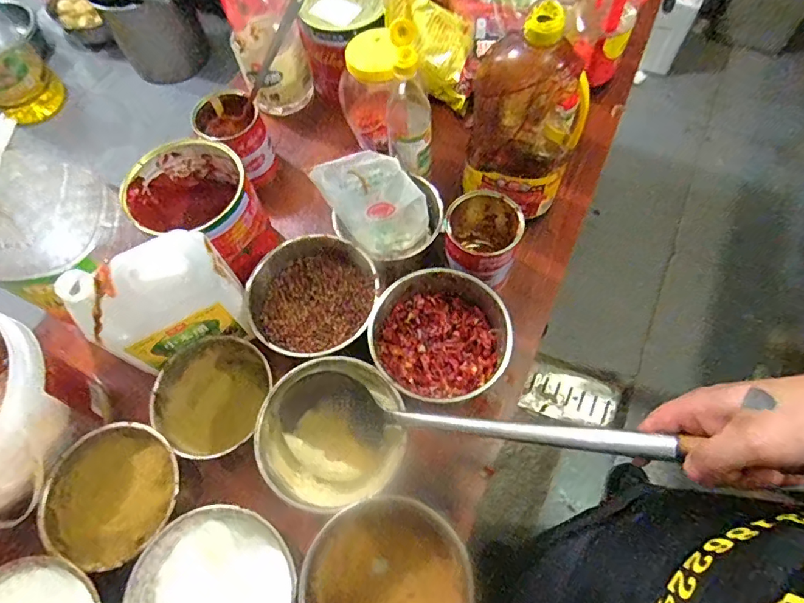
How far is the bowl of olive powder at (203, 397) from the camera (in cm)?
63.1
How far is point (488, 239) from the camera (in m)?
0.64
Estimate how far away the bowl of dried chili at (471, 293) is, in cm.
64.0
